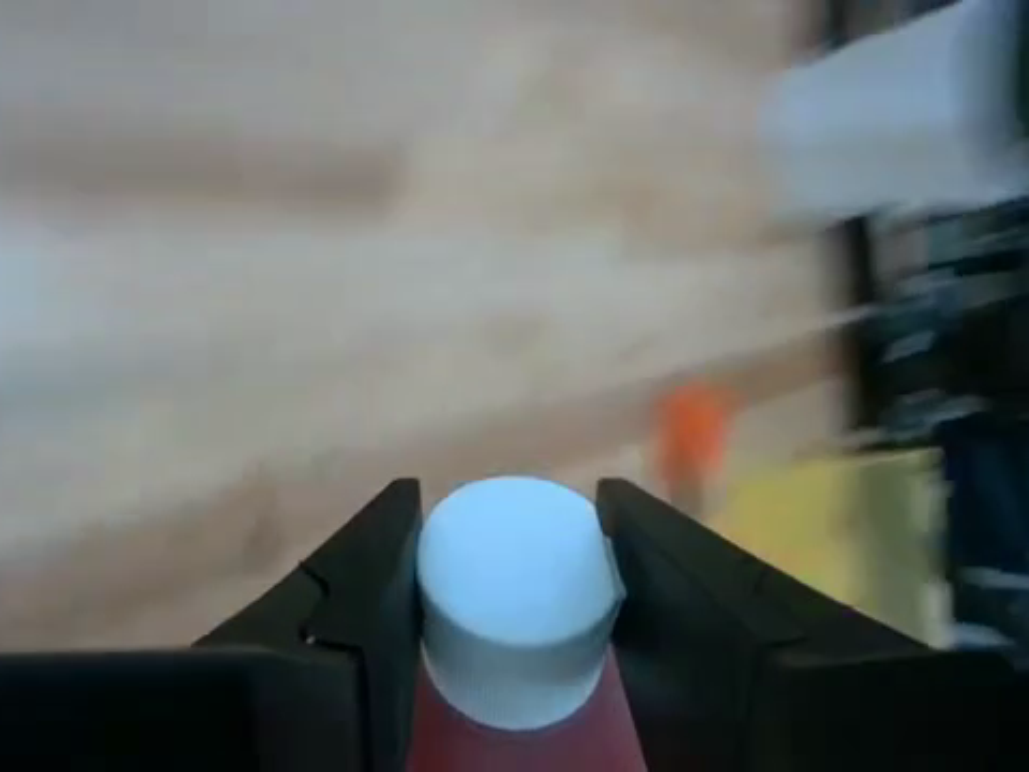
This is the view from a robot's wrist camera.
What's the actual width across the white cap located at (522, 588)? Reply in plain English.
Maybe 2.5 cm.
